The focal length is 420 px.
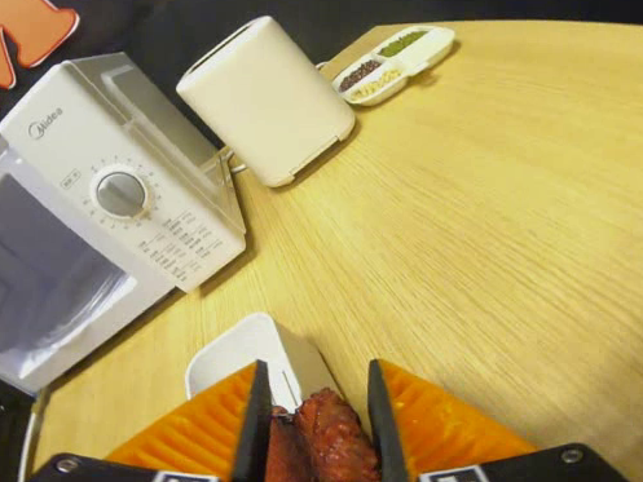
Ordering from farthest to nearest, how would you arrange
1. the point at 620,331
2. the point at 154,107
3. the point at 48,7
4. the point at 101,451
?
the point at 48,7, the point at 154,107, the point at 101,451, the point at 620,331

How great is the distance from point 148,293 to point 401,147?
11.72 inches

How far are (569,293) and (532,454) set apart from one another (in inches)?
5.26

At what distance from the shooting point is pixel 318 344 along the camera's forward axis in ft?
0.87

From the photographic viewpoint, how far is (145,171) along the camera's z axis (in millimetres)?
308

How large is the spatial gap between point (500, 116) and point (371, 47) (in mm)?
407

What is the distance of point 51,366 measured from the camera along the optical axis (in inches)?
16.85

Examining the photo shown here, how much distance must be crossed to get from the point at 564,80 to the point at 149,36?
2.204 feet

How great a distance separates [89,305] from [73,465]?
16.51 inches

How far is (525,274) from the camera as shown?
0.21 meters

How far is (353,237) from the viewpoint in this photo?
0.32 metres

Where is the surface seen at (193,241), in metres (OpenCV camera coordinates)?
(-0.111, 0.002, 0.358)

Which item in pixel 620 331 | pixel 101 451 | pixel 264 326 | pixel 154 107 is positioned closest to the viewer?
pixel 620 331

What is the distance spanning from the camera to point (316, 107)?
38.8 cm

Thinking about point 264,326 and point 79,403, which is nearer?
point 264,326

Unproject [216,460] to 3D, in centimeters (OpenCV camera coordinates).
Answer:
(-2.4, 6.2, 8.7)

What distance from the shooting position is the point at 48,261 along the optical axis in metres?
0.37

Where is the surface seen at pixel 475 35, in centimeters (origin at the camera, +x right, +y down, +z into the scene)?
(18.0, -26.5, 40.9)

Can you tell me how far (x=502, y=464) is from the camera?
72 mm

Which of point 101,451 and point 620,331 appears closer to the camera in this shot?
point 620,331

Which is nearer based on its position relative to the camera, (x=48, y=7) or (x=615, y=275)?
(x=615, y=275)

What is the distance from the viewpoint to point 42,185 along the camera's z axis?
30.3 centimetres

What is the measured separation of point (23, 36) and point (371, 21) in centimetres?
67.4
